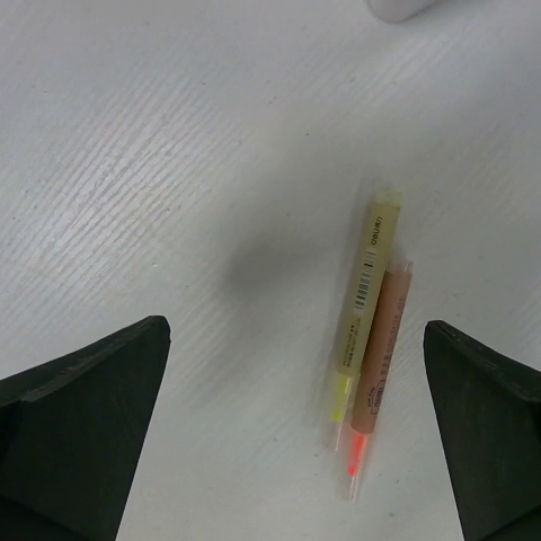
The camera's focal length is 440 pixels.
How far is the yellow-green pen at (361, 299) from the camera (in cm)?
19.9
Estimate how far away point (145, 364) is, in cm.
13.0
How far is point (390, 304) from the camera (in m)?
0.188
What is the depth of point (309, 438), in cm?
20.7
